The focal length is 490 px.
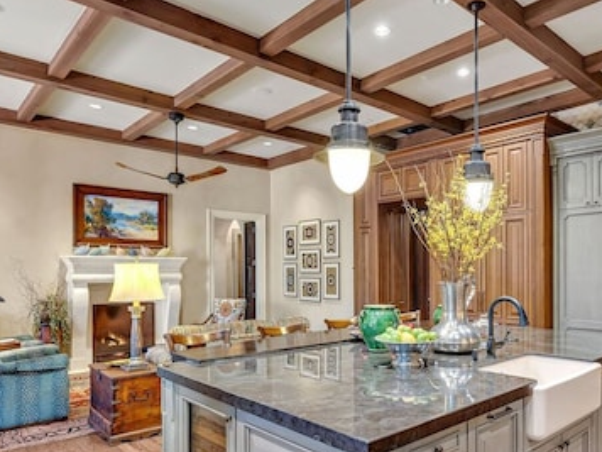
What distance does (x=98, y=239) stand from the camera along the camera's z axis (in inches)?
279

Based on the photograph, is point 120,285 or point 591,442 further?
point 120,285

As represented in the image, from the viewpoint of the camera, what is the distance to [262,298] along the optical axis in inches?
339

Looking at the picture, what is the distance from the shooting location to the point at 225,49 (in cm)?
405

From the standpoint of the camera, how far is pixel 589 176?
4.34 meters

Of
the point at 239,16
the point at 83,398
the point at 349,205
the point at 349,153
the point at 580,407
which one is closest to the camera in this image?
the point at 580,407

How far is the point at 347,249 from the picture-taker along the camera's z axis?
7140mm

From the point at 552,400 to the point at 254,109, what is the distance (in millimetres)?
4918

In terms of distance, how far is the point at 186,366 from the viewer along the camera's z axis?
2403 mm

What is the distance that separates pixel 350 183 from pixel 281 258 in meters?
6.05

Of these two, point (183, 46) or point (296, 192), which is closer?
point (183, 46)

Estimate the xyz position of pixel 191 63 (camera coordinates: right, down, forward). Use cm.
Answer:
(-91, -141, 479)

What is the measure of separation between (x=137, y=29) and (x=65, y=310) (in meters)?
3.86

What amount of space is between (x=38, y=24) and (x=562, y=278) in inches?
191

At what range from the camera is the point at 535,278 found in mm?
4471

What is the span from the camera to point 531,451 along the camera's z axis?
1768 mm

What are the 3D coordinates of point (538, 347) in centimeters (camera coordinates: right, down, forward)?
(135, 69, 256)

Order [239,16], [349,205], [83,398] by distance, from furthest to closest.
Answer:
[349,205] → [83,398] → [239,16]

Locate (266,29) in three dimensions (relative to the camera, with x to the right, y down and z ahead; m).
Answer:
(-0.22, -1.46, 4.02)

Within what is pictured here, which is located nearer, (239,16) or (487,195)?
(487,195)

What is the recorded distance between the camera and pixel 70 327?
6610 millimetres

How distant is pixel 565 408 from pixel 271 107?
188 inches

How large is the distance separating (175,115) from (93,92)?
83 cm
